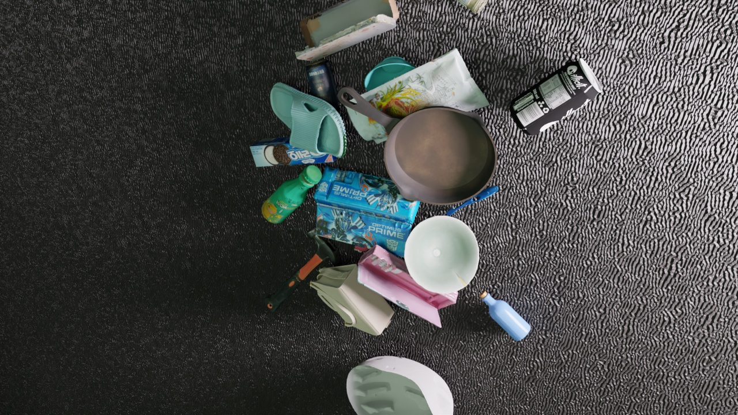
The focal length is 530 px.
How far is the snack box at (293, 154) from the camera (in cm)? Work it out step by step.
Edge pixels: (254, 162), (337, 157)
Physical size ≈ 19.7 cm
Apparent size = √((337 - 254)² + (162 - 157)²) = 83 px
Distance = focal length × physical size / apparent size = 530 × 19.7 / 83 = 125.8 cm
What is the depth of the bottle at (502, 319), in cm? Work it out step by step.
Edge pixels: (482, 293), (526, 336)
Physical size ≈ 14.1 cm
Apparent size = √((526 - 482)² + (336 - 293)²) = 62 px
Distance = focal length × physical size / apparent size = 530 × 14.1 / 62 = 120.5 cm
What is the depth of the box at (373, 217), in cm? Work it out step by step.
Edge pixels: (313, 197), (414, 221)
Physical size ≈ 23.6 cm
Apparent size = √((414 - 313)² + (221 - 197)²) = 104 px
Distance = focal length × physical size / apparent size = 530 × 23.6 / 104 = 120.3 cm
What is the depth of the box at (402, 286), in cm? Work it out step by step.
Edge pixels: (363, 253), (450, 305)
Physical size ≈ 23.1 cm
Apparent size = √((450 - 363)² + (305 - 253)²) = 101 px
Distance = focal length × physical size / apparent size = 530 × 23.1 / 101 = 121.2 cm
